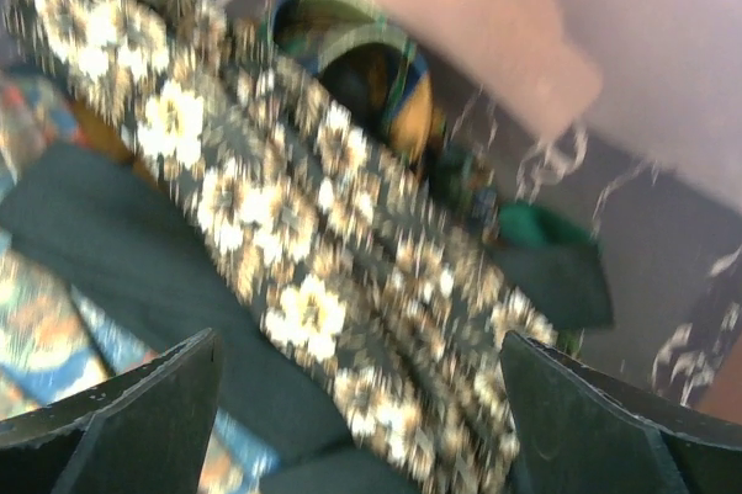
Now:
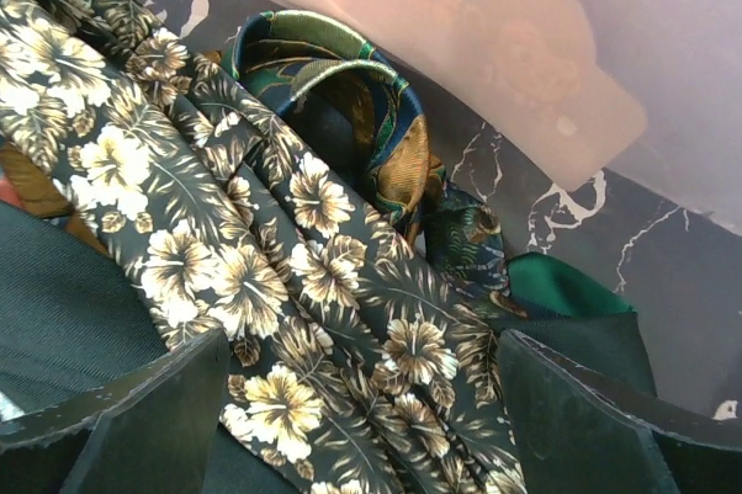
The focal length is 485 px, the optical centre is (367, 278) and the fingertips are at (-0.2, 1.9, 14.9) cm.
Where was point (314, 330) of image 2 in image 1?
[338, 253]
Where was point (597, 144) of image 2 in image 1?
[568, 103]
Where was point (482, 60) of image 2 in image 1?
[475, 34]
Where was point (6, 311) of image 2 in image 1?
[92, 236]
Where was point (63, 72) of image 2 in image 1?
[131, 41]
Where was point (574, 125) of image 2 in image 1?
[550, 86]
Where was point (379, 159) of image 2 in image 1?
[390, 116]
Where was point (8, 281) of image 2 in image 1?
[92, 212]
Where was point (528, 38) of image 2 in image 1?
[511, 16]
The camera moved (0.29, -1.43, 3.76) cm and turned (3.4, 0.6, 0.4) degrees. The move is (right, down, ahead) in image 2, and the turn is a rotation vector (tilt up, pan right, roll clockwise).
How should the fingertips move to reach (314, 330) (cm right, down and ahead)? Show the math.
In image 1: (338, 253)
Lens distortion: small
Without the rotation = (338, 253) rotated by (-3.4, -0.6, -0.4) degrees = (333, 282)
Parallax in y = 282 - 330 = -48 px
Pixels from centre = 282 - 278 = 4 px
Depth = (focal length · move down - pixels from centre · move ahead) / parallax = (485 · (-1.43) - 4 · 3.76) / (-48) = (-693.55 - 15.04) / (-48) = -708.59 / (-48) = 14.8 cm
Right of the camera = (x - centre x) · depth / focal length = (314 - 367) · 14.8 / 485 = -1.6 cm
Down from the camera = (y - centre y) · depth / focal length = (330 - 278) · 14.8 / 485 = 1.6 cm
From the fingertips = (right, down, depth) - fingertips = (-1.6, 1.6, 14.8) - (-0.2, 1.9, 14.9) = (-1.4, -0.3, -0.1) cm
Between the fingers? yes
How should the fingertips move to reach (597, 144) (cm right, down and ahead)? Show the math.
In image 1: (568, 103)
Lens distortion: small
Without the rotation = (568, 103) rotated by (-3.4, -0.6, -0.4) degrees = (557, 134)
Parallax in x = 557 - 597 = -40 px
Pixels from centre = 557 - 367 = 190 px
Depth = (focal length · move right - pixels from centre · move ahead) / parallax = (485 · 0.29 - 190 · 3.76) / (-40) = (140.65 - 714.4) / (-40) = -573.75 / (-40) = 14.3 cm
Right of the camera = (x - centre x) · depth / focal length = (597 - 367) · 14.3 / 485 = 6.8 cm
Down from the camera = (y - centre y) · depth / focal length = (144 - 278) · 14.3 / 485 = -4.0 cm
From the fingertips = (right, down, depth) - fingertips = (6.8, -4.0, 14.3) - (-0.2, 1.9, 14.9) = (7.0, -5.9, -0.6) cm
Between the fingers? no
